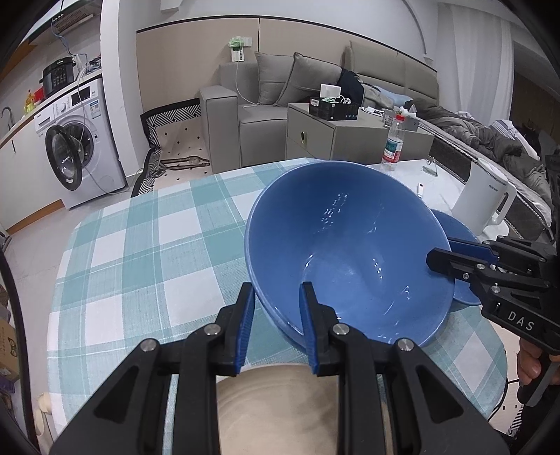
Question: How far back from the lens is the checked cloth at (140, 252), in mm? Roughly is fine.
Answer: 303

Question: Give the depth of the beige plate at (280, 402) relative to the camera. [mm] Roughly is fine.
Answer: 159

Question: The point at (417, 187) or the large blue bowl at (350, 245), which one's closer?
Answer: large blue bowl at (350, 245)

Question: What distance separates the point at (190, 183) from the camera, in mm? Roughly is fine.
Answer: 449

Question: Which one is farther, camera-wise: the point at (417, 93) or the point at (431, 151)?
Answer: point at (417, 93)

